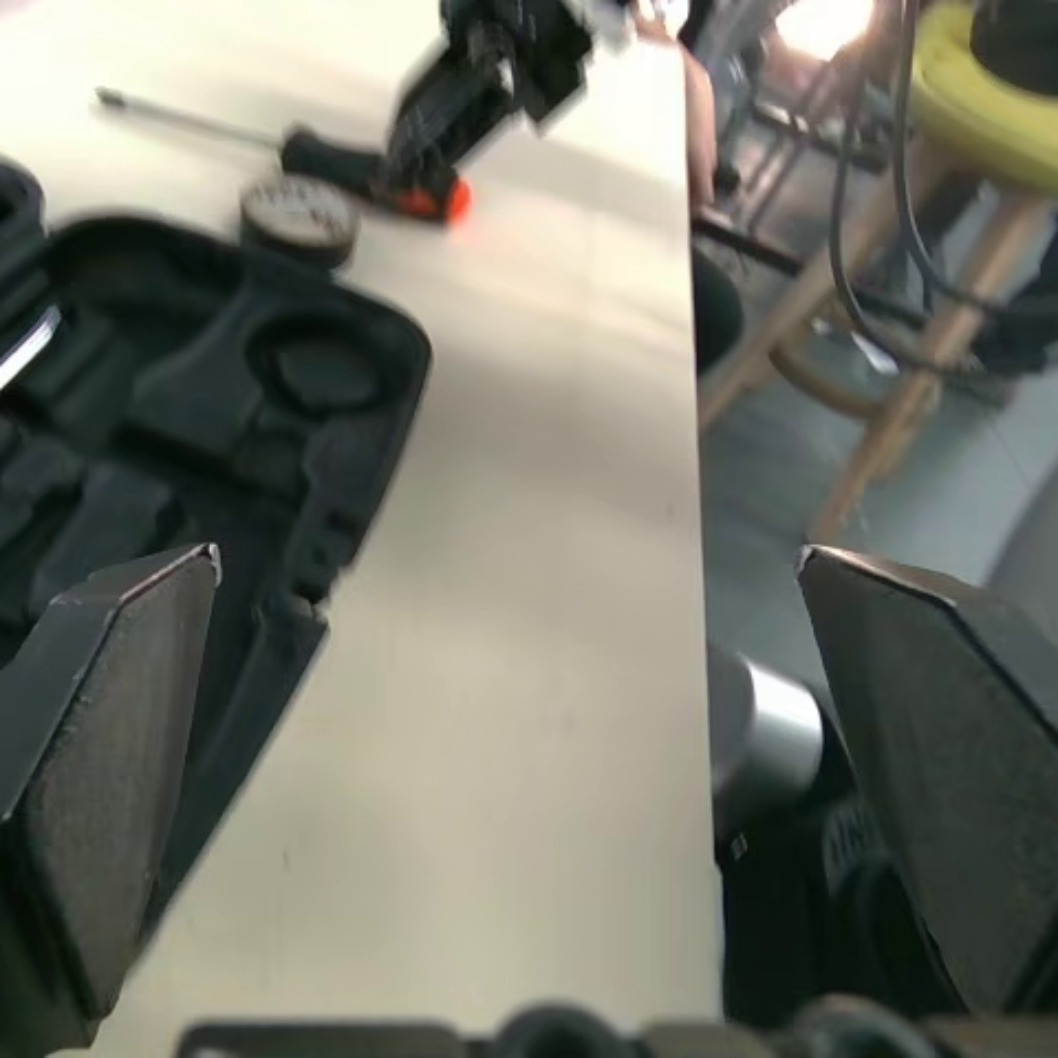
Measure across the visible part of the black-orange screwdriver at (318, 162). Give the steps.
Actual span ≈ 16.9 cm
Edge pixels: (97, 98), (468, 205)
Span in pixels = √((468 - 97)² + (205 - 98)²) = 386 px
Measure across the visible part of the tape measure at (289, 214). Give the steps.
Actual span ≈ 4.7 cm
Edge pixels: (240, 199), (358, 236)
Span in pixels = √((358 - 240)² + (236 - 199)²) = 124 px
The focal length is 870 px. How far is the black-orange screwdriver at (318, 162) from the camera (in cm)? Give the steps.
Distance from the camera = focal length · actual span / span in pixels = 870 · 16.9 / 386 = 38.1 cm
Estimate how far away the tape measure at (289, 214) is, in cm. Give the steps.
Distance from the camera = focal length · actual span / span in pixels = 870 · 4.7 / 124 = 33.0 cm
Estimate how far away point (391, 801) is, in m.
0.202
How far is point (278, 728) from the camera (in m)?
0.207
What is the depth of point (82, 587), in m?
0.081
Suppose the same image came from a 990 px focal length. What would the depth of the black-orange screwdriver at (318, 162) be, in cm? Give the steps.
Distance from the camera = focal length · actual span / span in pixels = 990 · 16.9 / 386 = 43.3 cm
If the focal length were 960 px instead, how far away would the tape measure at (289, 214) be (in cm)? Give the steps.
Distance from the camera = focal length · actual span / span in pixels = 960 · 4.7 / 124 = 36.4 cm
